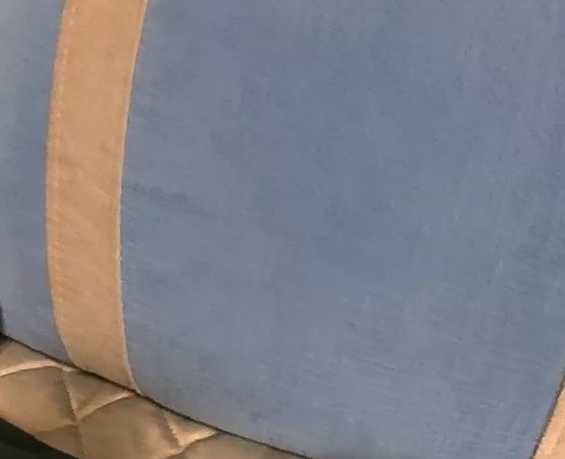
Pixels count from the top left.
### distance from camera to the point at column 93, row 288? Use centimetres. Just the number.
22.0

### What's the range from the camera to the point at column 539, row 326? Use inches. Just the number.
6.1

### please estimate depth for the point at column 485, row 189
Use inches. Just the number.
6.0

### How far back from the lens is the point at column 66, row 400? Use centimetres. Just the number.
26.6

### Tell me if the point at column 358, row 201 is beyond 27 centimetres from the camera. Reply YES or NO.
NO.

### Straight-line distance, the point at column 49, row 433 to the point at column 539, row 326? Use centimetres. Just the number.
23.3

